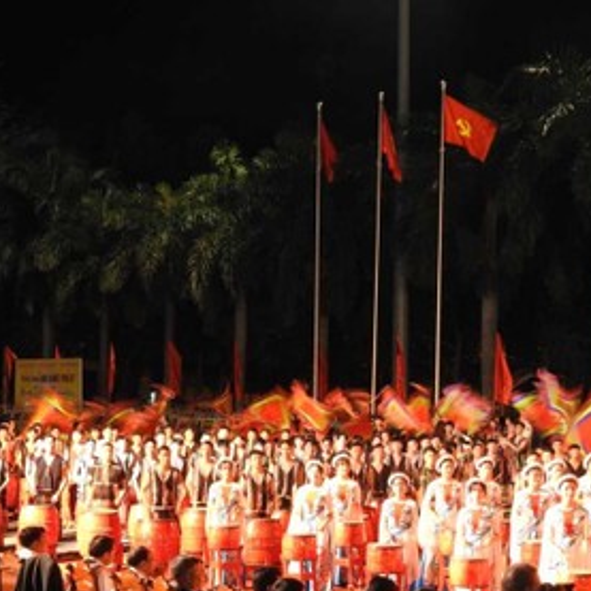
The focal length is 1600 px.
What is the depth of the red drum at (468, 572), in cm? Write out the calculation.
Opposite edges: (449, 573), (492, 573)
True size ≈ 41.2 cm
Apparent size = 492 − 449 = 43 px
Distance = focal length × true size ÷ apparent size = 1600 × 41.2 ÷ 43 = 1533.0 cm
